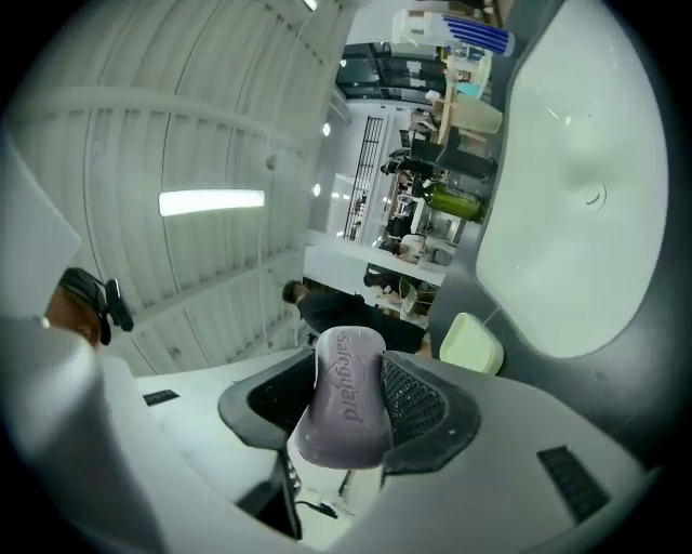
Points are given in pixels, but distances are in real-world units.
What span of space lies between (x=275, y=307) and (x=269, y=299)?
0.35m

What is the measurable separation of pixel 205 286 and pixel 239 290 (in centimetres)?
70.0

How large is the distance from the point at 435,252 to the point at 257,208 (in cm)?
268.7

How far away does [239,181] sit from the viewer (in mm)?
1627

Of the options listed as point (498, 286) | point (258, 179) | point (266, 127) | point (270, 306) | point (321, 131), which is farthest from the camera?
point (270, 306)

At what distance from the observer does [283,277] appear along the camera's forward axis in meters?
3.30

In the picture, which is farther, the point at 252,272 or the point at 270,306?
the point at 270,306

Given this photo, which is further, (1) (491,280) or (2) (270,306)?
(2) (270,306)

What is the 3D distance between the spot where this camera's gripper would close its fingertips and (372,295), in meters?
2.98

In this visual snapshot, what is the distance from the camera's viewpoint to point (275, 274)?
2.98 metres

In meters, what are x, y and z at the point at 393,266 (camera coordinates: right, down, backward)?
(0.690, -0.075, -2.458)

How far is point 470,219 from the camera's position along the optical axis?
30.2 centimetres

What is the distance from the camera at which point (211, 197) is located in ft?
3.79

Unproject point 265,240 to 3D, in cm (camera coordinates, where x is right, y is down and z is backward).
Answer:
(-132.5, -49.5, -244.5)

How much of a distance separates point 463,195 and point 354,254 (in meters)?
2.41

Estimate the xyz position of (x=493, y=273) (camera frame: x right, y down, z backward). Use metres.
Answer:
(0.216, 0.002, -0.196)

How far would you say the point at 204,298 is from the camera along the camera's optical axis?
1.69 m

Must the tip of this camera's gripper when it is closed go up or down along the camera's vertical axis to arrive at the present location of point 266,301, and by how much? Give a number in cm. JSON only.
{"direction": "down", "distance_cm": 52.7}

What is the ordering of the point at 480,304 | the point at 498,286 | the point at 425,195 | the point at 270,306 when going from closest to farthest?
the point at 498,286, the point at 480,304, the point at 425,195, the point at 270,306

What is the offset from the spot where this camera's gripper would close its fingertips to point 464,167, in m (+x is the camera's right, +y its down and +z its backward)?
(0.254, -0.275, -0.163)

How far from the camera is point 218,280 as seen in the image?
1.72 metres

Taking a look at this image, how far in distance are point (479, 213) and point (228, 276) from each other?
2406mm

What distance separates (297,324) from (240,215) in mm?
3051

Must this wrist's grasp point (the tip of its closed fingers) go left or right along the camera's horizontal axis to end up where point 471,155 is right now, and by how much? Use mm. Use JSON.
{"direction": "right", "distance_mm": 263}

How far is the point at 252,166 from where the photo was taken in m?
1.70

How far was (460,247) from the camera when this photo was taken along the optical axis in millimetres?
361

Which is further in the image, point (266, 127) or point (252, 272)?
point (252, 272)
